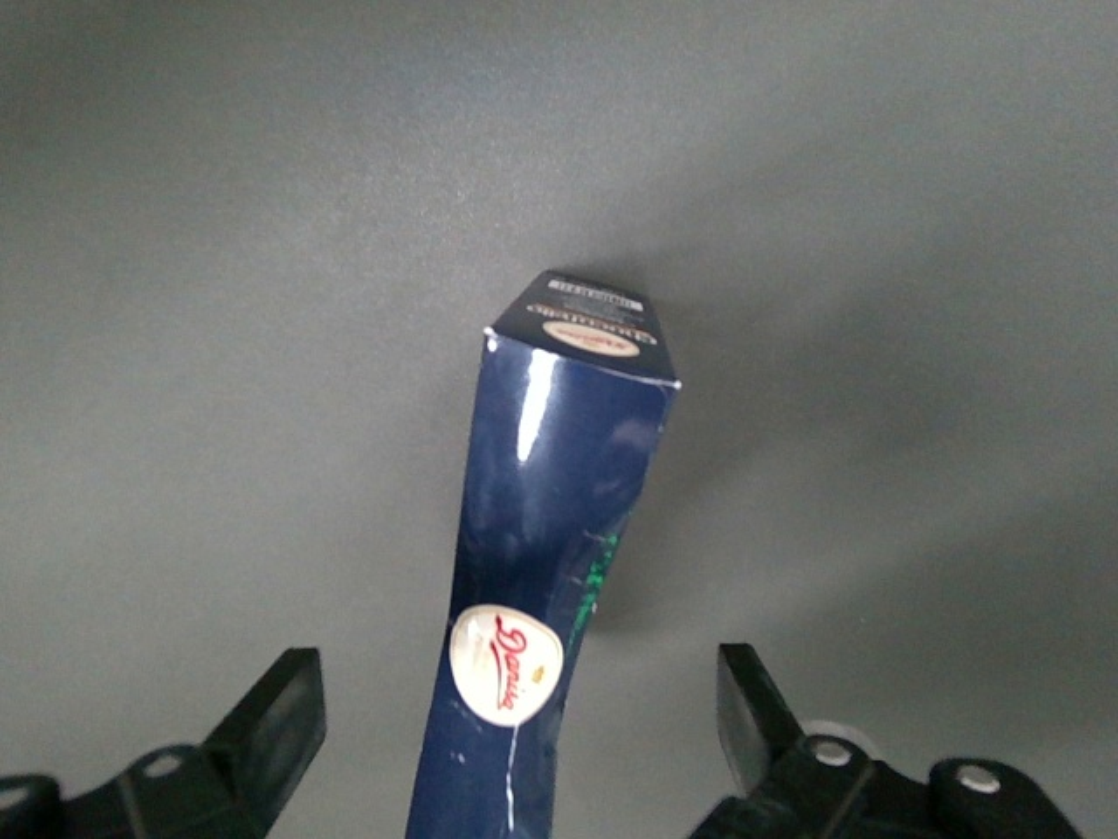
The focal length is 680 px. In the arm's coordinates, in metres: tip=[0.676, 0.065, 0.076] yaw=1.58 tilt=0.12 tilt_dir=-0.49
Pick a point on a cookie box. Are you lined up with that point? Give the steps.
Cookie box: pixel (524, 612)
Going straight down, the gripper lands at: (513, 645)
Gap right in the image: about 0.006 m
Gap up in the image: about 0.022 m
Image right, in the arm's axes = (cos(yaw), sin(yaw)) = (cos(1.58), sin(1.58)) = (-0.009, 1.000)
Image up, in the arm's axes = (-sin(yaw), cos(yaw)) = (-1.000, -0.009)
Move = gap right * image right + gap up * image up = 0.006 * (-0.009, 1.000) + 0.022 * (-1.000, -0.009) = (-0.022, 0.006) m
Goal = tip + move = (0.676, 0.065) + (-0.022, 0.006) = (0.654, 0.071) m
Length of the move = sqrt((-0.022)^2 + 0.006^2) = 0.023 m
Lined up (within 0.02 m)? 0.023 >= 0.02, so no
